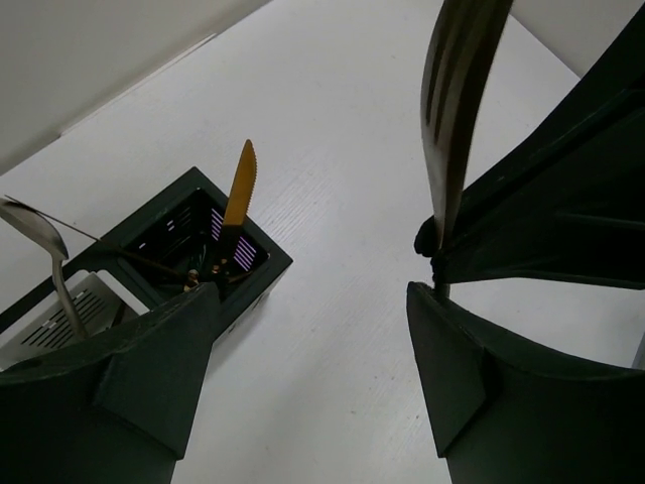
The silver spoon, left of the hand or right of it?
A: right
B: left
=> B
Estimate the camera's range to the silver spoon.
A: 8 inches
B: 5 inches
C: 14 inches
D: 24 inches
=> A
